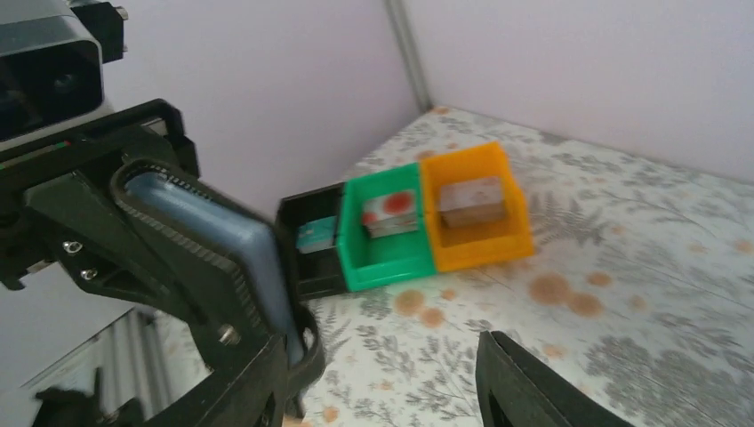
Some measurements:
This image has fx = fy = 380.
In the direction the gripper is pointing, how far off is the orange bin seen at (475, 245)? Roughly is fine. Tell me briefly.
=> Estimated 35cm.
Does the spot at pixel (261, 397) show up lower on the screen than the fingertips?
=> Yes.
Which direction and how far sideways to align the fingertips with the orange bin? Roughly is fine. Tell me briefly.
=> Just about 11cm to the right.
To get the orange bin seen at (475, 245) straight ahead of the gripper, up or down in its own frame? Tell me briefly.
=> The gripper should go down.
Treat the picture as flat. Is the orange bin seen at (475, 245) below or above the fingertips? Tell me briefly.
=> In the picture, the orange bin seen at (475, 245) is above the fingertips.
